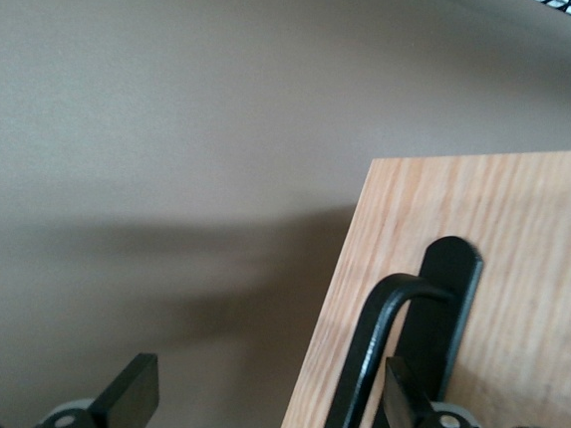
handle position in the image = <374, 361>
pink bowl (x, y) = no pink bowl in this image
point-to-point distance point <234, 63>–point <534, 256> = 31.5 centimeters
